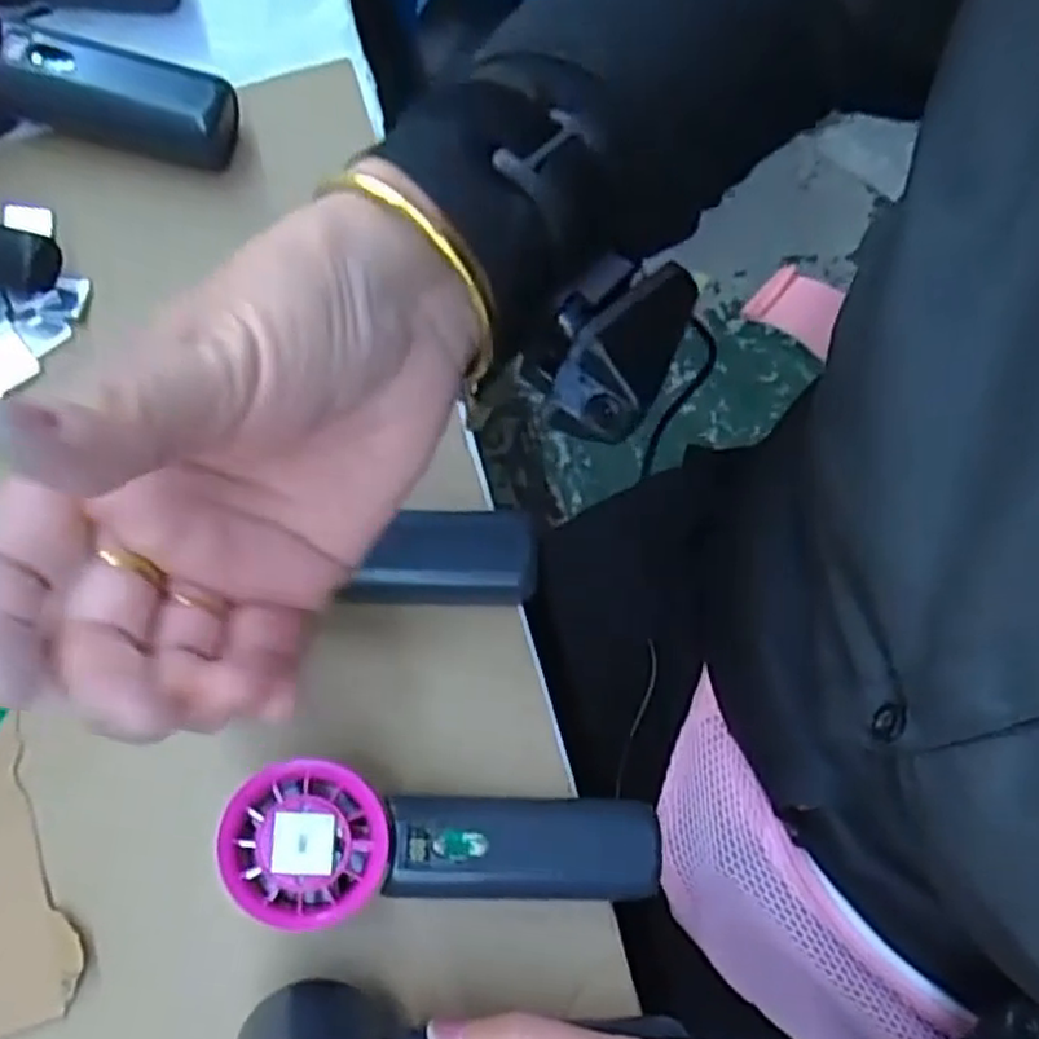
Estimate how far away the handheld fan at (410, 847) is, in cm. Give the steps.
Edge pixels: (216, 847), (659, 847)
Physical size ≈ 16.4 cm
Size in the image = 659 − 216 = 443 px
Focal length ≈ 930 px
Distance from the camera = focal length × physical size / size in the image = 930 × 16.4 / 443 = 34.4 cm
